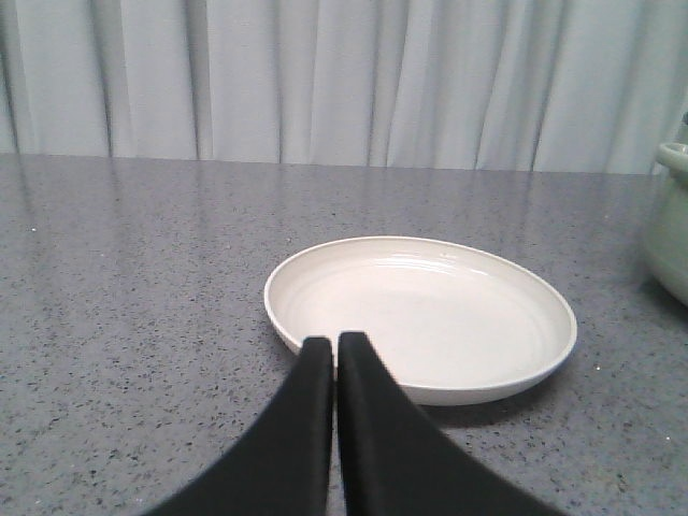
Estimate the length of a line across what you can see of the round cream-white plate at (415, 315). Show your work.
Actual size ≈ 19.1 cm
Endpoints: (275, 268), (561, 364)
Size in the image = sqrt((561 - 275)^2 + (364 - 268)^2) = 302 px
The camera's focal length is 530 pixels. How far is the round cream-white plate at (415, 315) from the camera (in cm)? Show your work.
Distance from the camera = focal length * actual size / size in the image = 530 * 19.1 / 302 = 33.5 cm
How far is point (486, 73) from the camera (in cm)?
74.6
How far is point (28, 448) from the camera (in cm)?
25.5
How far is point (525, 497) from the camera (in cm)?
6.2
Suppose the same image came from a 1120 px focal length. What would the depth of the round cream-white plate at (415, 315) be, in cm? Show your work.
Distance from the camera = focal length * actual size / size in the image = 1120 * 19.1 / 302 = 70.8 cm
